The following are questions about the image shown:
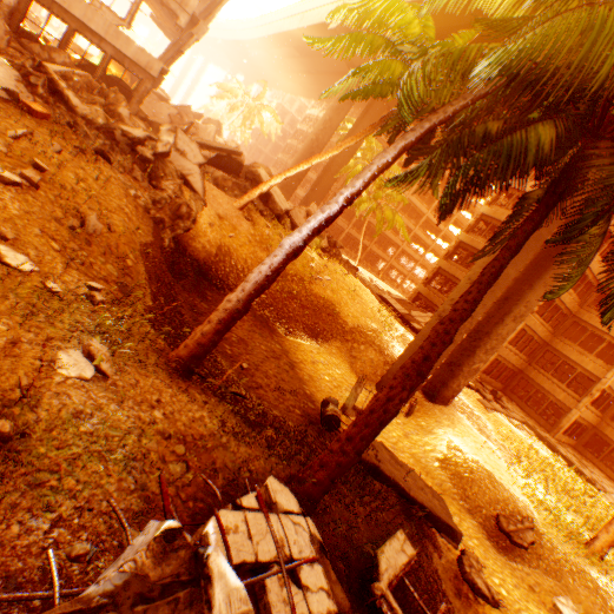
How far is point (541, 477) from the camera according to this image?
1698 centimetres

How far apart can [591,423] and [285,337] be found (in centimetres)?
2803

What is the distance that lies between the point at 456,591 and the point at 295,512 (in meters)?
6.02

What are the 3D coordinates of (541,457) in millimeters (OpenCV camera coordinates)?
(12654, 8127, 19428)

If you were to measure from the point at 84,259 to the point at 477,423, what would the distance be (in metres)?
18.6

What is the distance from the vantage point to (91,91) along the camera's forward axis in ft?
45.1

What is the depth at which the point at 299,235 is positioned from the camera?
683cm

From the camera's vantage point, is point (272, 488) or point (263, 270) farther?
point (263, 270)

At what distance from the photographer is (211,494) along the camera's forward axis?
4502 millimetres

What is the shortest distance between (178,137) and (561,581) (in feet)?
67.5

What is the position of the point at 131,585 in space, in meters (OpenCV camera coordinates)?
(-0.91, 1.46, 2.03)

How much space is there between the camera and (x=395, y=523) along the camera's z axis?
738cm

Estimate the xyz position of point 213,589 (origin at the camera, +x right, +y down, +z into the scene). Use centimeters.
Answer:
(-54, 166, 225)

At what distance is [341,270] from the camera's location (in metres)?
24.7

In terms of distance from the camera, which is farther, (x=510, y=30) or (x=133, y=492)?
(x=510, y=30)

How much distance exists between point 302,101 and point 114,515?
85.2 meters

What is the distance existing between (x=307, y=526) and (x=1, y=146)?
8.48m

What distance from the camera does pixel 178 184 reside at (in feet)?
47.3

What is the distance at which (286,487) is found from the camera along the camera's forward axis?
16.5 feet

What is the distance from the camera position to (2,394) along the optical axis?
3751mm

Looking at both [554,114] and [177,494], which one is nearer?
[177,494]

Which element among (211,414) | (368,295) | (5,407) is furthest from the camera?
(368,295)

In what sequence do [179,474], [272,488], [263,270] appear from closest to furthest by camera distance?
[179,474]
[272,488]
[263,270]
